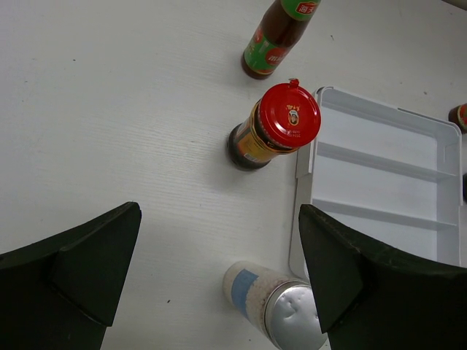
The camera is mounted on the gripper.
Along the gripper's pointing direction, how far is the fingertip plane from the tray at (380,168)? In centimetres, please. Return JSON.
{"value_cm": 22.0}

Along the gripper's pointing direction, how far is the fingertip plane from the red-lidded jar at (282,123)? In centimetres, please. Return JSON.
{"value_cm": 13.1}

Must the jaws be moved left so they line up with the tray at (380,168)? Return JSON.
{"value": false}

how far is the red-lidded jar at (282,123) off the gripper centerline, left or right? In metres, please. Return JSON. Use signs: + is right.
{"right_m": 0.056}

